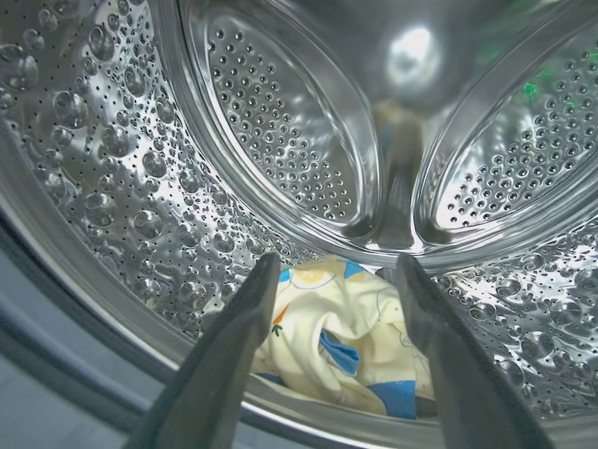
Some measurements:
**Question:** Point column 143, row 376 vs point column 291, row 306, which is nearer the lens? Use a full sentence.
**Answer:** Between point column 143, row 376 and point column 291, row 306, the one more in the foreground is point column 143, row 376.

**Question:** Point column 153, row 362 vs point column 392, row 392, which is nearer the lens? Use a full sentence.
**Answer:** Between point column 153, row 362 and point column 392, row 392, the one more in the foreground is point column 153, row 362.

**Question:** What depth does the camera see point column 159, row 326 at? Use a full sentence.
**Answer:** In camera coordinates, point column 159, row 326 has a depth of 6.8 inches.

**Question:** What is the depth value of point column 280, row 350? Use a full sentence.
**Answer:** The estimated depth of point column 280, row 350 from the camera is 7.6 inches.

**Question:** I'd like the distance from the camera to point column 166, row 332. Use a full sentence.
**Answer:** Point column 166, row 332 appears at a camera distance of 6.8 inches.

